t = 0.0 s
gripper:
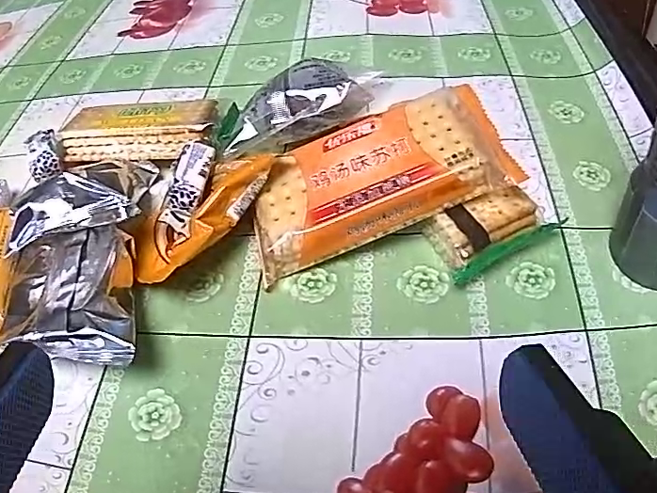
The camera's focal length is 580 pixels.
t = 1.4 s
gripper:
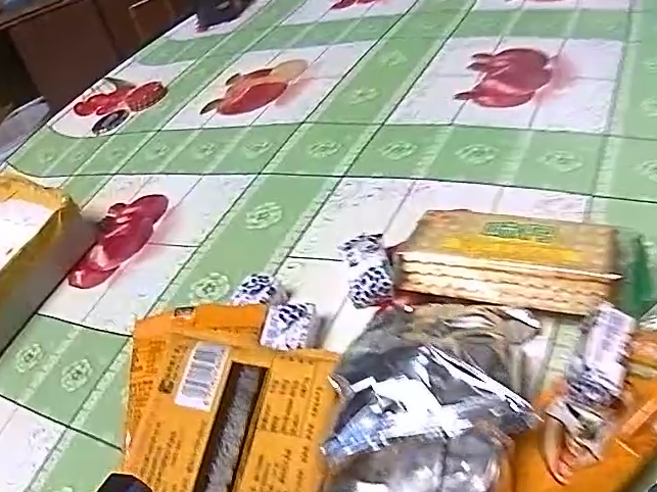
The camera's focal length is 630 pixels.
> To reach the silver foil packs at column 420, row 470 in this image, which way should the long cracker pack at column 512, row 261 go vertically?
Down
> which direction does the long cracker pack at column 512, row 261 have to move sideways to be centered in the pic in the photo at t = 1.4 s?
Left
